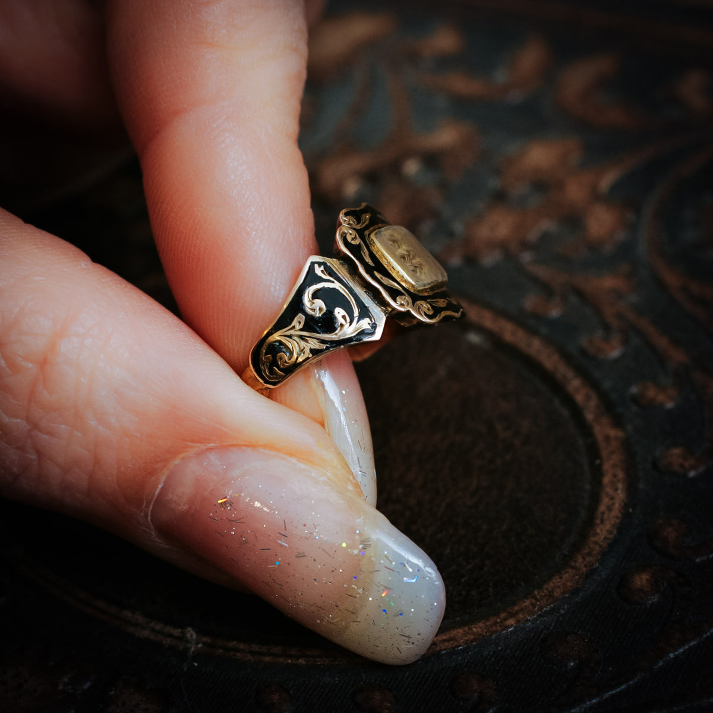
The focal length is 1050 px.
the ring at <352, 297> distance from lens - 8 cm
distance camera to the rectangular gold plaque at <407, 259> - 8 cm
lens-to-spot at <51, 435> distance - 8 cm
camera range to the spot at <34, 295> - 8 cm
